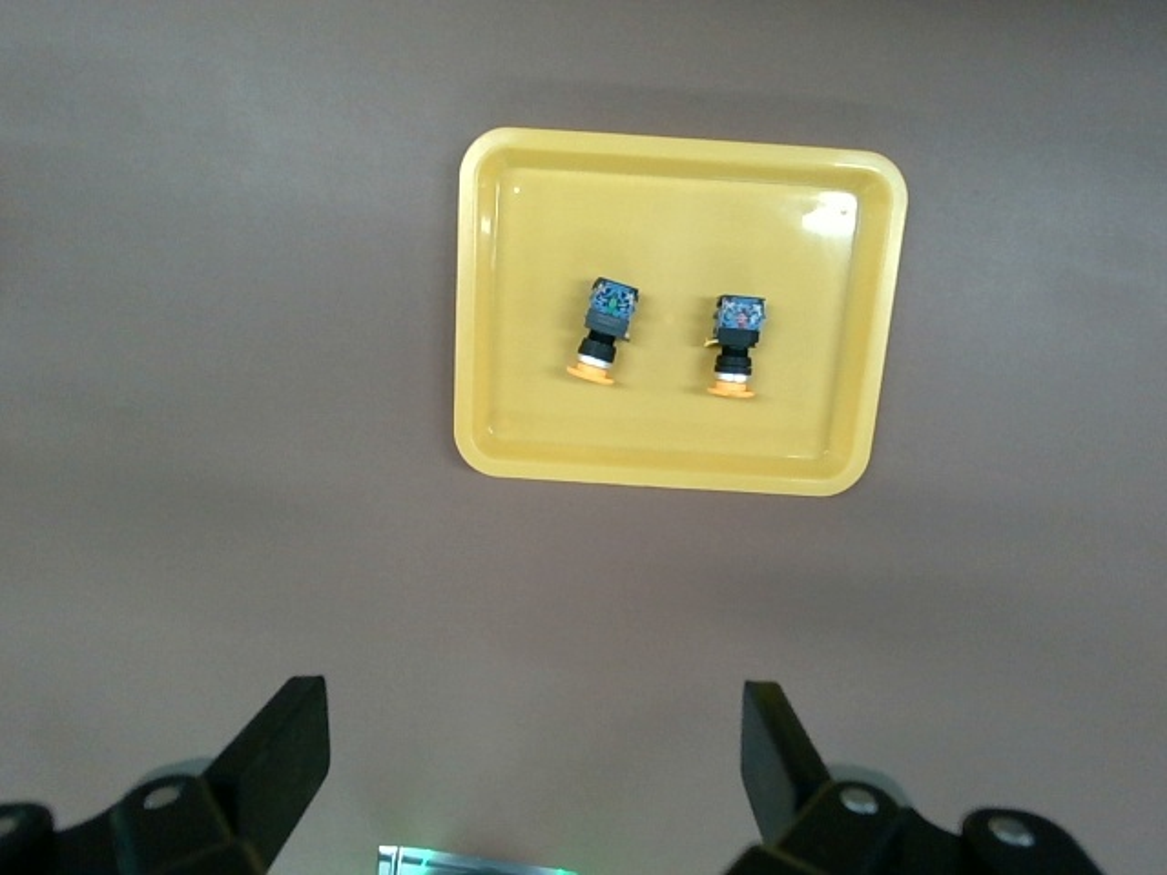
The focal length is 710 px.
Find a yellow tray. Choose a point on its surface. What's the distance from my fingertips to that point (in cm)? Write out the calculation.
Where the fingertips would meet: pixel (541, 697), depth ≈ 16.4 cm
Yellow tray: pixel (686, 219), depth ≈ 55.0 cm
Ahead = object depth - fingertip depth = 55.0 - 16.4 = 38.6 cm
Right of the fingertips ≈ 8.8 cm
Down from the fingertips ≈ -23.2 cm
Total distance = √(ahead² + right² + down²) = √(38.6² + 8.8² + (-23.2)²) = 45.9 cm
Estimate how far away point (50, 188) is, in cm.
54.8
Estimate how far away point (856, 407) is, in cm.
56.0
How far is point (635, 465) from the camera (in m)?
0.57
